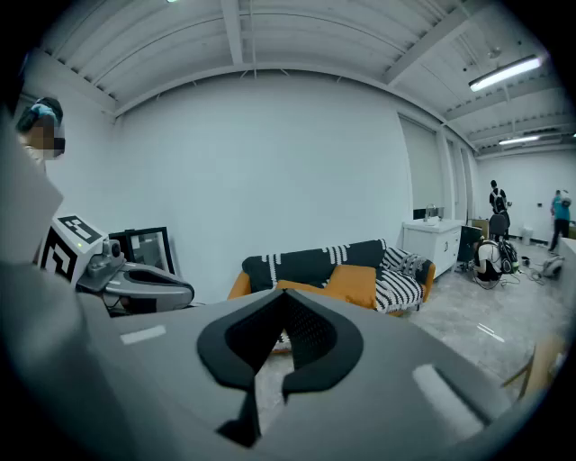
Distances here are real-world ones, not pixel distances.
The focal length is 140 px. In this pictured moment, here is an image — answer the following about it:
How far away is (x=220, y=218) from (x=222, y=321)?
124.3cm

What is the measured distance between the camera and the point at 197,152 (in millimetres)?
1052

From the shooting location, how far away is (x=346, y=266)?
3.702 feet

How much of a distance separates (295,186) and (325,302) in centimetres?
120.5

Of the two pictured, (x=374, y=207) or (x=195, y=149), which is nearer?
(x=195, y=149)

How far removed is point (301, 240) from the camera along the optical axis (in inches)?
49.91

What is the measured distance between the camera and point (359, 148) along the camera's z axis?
1.22 metres

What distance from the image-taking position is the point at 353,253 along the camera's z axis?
1.26 meters

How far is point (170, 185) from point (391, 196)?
2.39 metres

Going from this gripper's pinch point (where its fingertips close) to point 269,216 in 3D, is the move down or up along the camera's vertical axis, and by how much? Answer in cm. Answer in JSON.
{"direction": "up", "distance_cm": 18.2}

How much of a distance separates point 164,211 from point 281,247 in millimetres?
1229

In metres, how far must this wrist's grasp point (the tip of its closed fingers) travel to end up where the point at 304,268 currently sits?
1.15

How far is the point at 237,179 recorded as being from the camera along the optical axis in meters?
1.13

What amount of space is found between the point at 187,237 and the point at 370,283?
1601mm

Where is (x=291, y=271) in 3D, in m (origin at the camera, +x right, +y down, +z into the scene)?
(0.049, 0.366, 1.191)

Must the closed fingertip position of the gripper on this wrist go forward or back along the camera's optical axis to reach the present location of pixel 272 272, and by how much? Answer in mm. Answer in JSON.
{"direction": "forward", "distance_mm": 1070}

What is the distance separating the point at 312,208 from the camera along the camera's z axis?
4.081 feet

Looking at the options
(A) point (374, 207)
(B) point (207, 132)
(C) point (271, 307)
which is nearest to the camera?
(C) point (271, 307)

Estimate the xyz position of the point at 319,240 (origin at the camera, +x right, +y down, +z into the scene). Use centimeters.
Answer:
(32.2, 9.7, 128.5)

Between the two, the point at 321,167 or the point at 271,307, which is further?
the point at 321,167

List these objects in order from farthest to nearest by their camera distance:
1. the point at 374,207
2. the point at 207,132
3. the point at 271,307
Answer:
1. the point at 374,207
2. the point at 207,132
3. the point at 271,307

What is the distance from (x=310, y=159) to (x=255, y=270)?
1.15 meters

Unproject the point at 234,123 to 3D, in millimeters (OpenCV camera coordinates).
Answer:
(-491, -1026, 1058)

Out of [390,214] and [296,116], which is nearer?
[296,116]

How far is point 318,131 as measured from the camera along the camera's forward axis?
115.8cm

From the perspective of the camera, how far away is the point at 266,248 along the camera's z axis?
124.2cm

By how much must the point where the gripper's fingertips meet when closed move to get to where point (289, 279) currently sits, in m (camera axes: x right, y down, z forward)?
(0.040, 0.387, 1.076)
